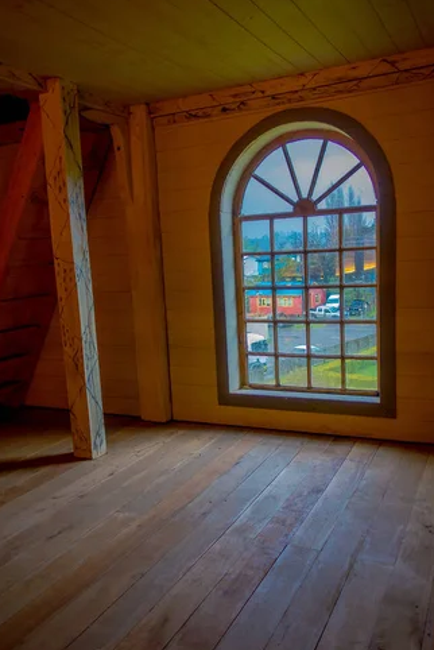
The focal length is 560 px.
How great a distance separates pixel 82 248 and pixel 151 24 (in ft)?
4.50

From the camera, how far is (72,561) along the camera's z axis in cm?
232

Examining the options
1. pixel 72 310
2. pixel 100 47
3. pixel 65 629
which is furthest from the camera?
pixel 72 310

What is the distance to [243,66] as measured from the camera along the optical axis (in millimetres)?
3329

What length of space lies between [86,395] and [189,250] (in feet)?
4.29

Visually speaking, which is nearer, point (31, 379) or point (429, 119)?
point (429, 119)

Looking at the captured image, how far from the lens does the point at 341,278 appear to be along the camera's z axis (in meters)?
3.77

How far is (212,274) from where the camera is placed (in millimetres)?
4020

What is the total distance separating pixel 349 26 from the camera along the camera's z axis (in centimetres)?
280

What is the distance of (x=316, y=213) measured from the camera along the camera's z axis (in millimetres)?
3782

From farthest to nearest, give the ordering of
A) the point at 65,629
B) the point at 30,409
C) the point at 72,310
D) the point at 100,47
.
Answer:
the point at 30,409, the point at 72,310, the point at 100,47, the point at 65,629

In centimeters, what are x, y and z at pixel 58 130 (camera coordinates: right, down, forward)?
(-94, -116, 337)

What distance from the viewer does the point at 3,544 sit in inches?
98.8

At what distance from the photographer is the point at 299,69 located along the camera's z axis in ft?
11.4

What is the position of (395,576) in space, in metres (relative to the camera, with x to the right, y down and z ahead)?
(0.69, 0.97, 2.09)

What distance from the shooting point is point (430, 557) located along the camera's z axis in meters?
2.20

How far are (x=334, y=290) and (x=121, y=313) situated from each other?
1723mm

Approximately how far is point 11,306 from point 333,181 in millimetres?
2640

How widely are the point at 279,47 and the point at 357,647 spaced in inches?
112

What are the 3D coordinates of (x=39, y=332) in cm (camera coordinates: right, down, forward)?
(-153, 7, 482)

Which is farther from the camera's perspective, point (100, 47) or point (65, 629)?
point (100, 47)

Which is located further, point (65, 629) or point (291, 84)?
point (291, 84)

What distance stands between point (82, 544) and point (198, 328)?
6.50 feet
